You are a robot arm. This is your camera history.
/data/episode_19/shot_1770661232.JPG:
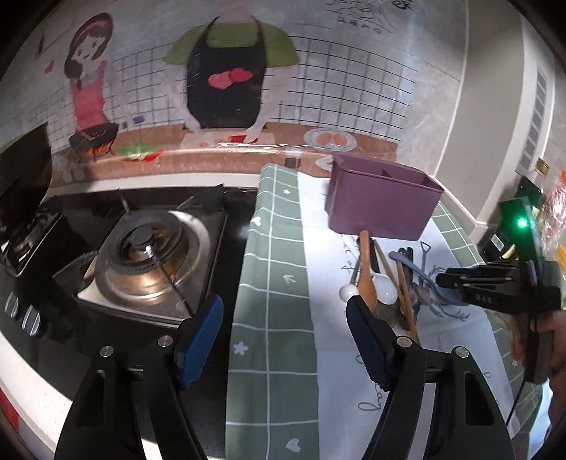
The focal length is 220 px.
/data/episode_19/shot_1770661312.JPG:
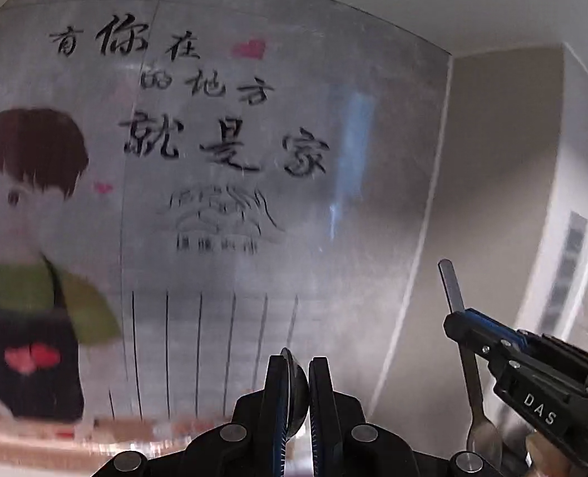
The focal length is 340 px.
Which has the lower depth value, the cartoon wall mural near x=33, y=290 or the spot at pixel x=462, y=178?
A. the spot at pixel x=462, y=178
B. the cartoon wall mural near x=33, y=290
B
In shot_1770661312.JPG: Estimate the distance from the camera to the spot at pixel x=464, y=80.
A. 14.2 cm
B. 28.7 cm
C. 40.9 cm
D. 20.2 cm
C
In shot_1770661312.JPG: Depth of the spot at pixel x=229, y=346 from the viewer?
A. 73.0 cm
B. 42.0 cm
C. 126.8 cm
B
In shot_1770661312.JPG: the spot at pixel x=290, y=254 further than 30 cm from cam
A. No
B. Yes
B
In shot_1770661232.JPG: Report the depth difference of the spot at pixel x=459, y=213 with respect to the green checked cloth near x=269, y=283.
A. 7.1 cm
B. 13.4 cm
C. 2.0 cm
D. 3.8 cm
B
